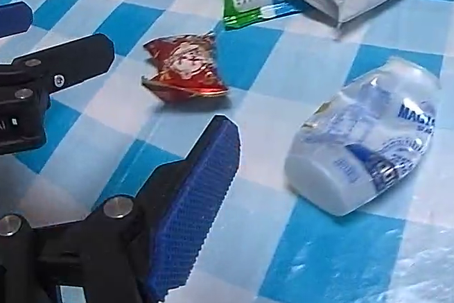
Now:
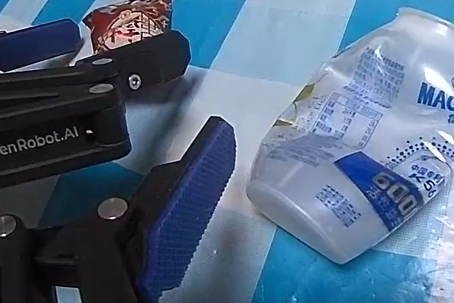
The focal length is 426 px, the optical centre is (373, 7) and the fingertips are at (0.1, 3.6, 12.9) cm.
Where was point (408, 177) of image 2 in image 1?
[390, 159]
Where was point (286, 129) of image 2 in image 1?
[311, 129]
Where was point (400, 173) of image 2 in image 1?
[385, 156]
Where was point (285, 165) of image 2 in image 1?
[313, 146]
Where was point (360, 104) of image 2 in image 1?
[360, 115]
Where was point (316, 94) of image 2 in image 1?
[331, 109]
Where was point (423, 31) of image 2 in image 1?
[404, 73]
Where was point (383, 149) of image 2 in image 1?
[375, 143]
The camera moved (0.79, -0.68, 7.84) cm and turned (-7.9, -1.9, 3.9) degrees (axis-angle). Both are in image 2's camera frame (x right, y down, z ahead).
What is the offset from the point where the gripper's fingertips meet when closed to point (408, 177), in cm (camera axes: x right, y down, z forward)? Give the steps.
Same point in image 1: (390, 159)
Lens distortion: significant, but it mostly cancels in the depth
Corrected for the turn = (390, 159) rotated by (7.9, 1.9, -3.9) degrees = (411, 94)
Shift in y = 94 - 177 = -83 px
Pixels from centre = 94 - 7 = 87 px
Depth = (focal length · move down - pixels from centre · move ahead) / shift = (426 · (-0.68) - 87 · 7.84) / (-83) = (-289.68 - 682.08) / (-83) = -971.76 / (-83) = 11.7 cm
Right of the camera ≈ 1.0 cm
Down from the camera ≈ 5.0 cm
From the fingertips = (right, down, depth) - fingertips = (1.0, 5.0, 11.7) - (0.1, 3.6, 12.9) = (0.9, 1.4, -1.2) cm
Between the fingers? yes
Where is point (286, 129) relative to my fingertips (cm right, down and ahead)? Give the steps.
Same point in image 1: (311, 129)
Lens distortion: small
Corrected for the turn = (311, 129) rotated by (7.9, 1.9, -3.9) degrees = (333, 70)
Shift in y = 70 - 129 = -59 px
Pixels from centre = 70 - 7 = 63 px
Depth = (focal length · move down - pixels from centre · move ahead) / shift = (426 · (-0.68) - 63 · 7.84) / (-59) = (-289.68 - 493.92) / (-59) = -783.6 / (-59) = 13.3 cm
Right of the camera ≈ -2.9 cm
Down from the camera ≈ 4.0 cm
From the fingertips = (right, down, depth) - fingertips = (-2.9, 4.0, 13.3) - (0.1, 3.6, 12.9) = (-3.0, 0.4, 0.4) cm
Between the fingers? maybe
